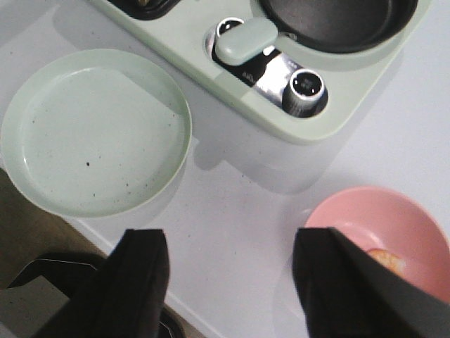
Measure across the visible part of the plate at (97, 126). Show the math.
Real size ≈ 17.7 cm
Edge pixels: (74, 53), (117, 213)
Apparent size = sqrt((117 - 74)^2 + (213 - 53)^2) = 166 px
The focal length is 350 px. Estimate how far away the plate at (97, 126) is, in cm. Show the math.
Distance from the camera = focal length * real size / apparent size = 350 * 17.7 / 166 = 37.3 cm
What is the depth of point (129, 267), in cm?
9.0
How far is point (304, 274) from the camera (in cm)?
9.9
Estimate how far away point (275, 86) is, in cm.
33.0
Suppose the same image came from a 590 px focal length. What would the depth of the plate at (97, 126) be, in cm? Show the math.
Distance from the camera = focal length * real size / apparent size = 590 * 17.7 / 166 = 62.9 cm
